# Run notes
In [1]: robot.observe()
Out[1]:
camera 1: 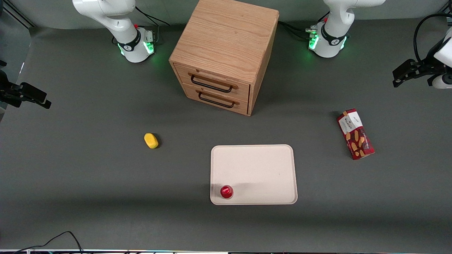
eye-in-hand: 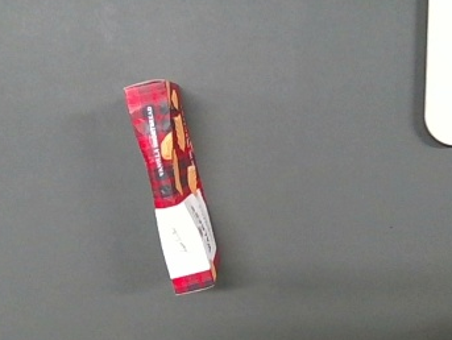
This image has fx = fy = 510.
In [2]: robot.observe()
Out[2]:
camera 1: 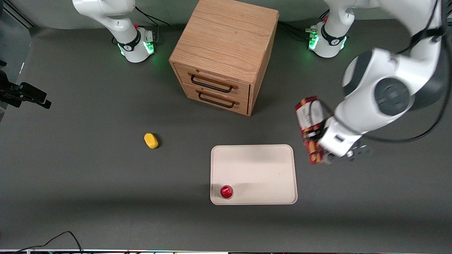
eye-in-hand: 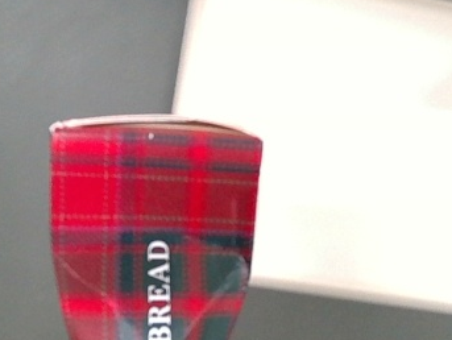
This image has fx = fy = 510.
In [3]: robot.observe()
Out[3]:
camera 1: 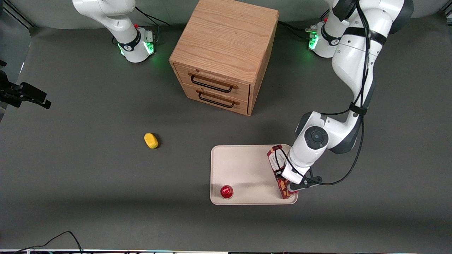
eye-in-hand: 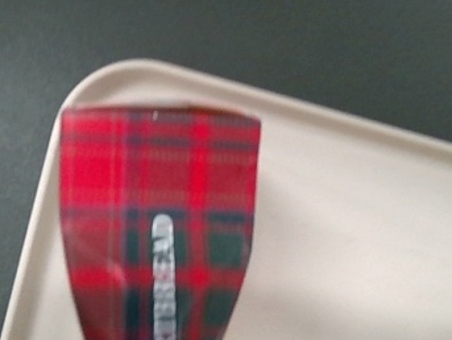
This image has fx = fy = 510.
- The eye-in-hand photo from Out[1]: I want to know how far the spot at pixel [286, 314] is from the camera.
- 610 millimeters
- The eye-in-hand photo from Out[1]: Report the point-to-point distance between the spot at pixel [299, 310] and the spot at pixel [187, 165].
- 223 millimeters
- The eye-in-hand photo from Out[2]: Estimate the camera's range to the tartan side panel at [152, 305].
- 95 millimeters
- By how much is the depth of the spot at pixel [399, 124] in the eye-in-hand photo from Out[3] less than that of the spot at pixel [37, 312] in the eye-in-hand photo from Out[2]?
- 214 millimeters
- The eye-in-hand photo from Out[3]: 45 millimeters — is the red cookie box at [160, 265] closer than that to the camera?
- no
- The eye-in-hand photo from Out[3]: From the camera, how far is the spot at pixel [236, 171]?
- 117 millimeters
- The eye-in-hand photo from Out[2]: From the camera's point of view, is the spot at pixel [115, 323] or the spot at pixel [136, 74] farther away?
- the spot at pixel [136, 74]
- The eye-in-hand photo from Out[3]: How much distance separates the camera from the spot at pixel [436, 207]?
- 234 millimeters
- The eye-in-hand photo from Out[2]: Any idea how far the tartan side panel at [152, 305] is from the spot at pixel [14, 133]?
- 372 millimeters
